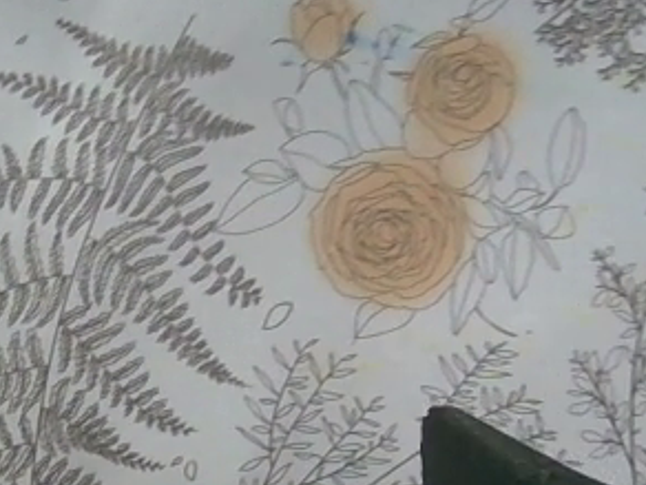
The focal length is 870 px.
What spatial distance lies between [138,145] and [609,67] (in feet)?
0.400

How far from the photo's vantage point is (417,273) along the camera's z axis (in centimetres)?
23.0

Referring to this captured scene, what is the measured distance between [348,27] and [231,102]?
0.119 feet

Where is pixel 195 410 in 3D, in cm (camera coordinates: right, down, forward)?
(-3.3, 4.4, 22.3)

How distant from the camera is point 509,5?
23.9cm

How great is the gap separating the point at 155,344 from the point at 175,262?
22 millimetres

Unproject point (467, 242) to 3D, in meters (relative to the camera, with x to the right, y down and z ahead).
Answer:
(0.036, 0.000, 0.231)

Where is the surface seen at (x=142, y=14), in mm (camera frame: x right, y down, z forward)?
(-49, -61, 235)

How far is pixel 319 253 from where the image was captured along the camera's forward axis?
229mm

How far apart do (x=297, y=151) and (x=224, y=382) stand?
63 millimetres

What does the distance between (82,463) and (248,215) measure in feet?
0.259

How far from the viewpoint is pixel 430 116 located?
0.771ft

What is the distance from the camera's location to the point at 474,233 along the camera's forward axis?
23.2cm

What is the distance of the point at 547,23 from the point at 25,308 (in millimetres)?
155

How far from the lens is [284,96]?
0.234 metres

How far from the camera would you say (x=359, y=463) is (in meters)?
0.223

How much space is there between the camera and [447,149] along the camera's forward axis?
0.234 metres

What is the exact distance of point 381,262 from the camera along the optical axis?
0.230m
